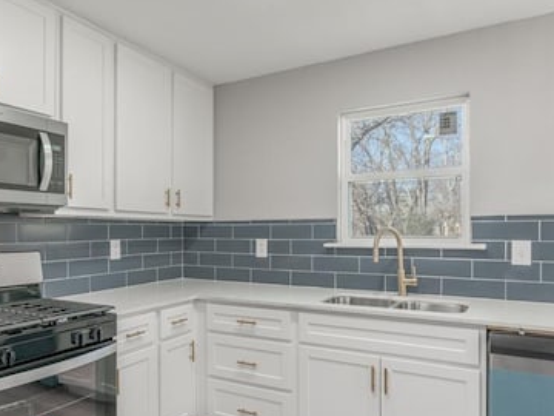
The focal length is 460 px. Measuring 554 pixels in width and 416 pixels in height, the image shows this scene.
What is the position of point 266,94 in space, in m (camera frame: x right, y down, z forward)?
(-0.09, -0.83, 3.42)

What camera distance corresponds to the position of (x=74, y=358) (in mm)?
1859

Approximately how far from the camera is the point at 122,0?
225 centimetres

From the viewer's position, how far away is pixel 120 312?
2256 mm

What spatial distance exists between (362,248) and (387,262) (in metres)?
0.18

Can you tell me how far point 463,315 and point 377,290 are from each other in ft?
2.57

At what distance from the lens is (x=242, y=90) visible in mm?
3509

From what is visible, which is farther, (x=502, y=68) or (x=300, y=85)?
(x=300, y=85)

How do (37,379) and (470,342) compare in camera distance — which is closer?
(37,379)

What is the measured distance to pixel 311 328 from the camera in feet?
8.26

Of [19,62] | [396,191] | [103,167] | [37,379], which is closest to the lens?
[37,379]

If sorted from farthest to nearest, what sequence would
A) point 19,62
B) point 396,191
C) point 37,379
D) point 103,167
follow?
point 396,191, point 103,167, point 19,62, point 37,379

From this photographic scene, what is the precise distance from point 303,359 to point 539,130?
177 centimetres

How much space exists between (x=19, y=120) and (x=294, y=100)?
189 cm

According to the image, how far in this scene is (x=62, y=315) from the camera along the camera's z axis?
188 cm

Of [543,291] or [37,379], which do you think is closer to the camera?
[37,379]

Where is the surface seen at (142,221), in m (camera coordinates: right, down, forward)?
(-0.96, 0.10, 3.18)

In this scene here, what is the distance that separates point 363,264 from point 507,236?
0.82 m

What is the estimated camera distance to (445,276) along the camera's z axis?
9.16 ft

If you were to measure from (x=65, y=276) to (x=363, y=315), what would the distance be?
172 cm

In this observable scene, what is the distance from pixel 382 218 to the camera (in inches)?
121

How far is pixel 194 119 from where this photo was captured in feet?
11.1

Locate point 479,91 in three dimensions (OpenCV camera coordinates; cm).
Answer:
(114, -66, 276)
